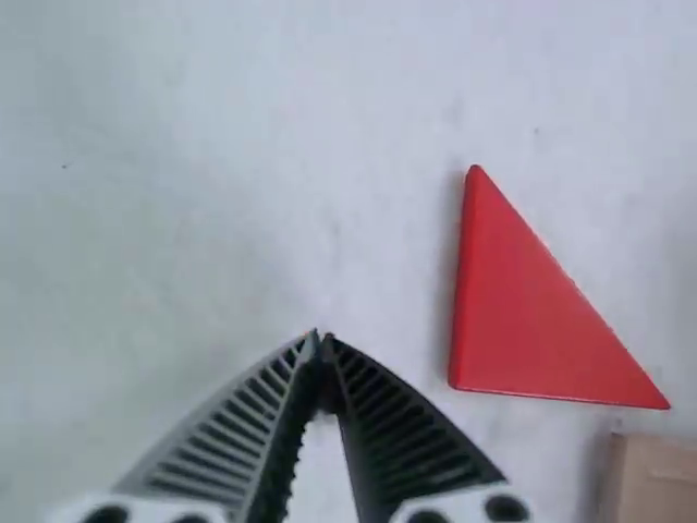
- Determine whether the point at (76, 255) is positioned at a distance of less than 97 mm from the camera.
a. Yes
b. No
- b.
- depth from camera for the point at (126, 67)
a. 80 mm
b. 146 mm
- b.
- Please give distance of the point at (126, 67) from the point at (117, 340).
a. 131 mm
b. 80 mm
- b.
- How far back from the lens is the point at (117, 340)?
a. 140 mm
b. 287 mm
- a.
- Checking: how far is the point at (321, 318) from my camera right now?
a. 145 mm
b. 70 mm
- a.
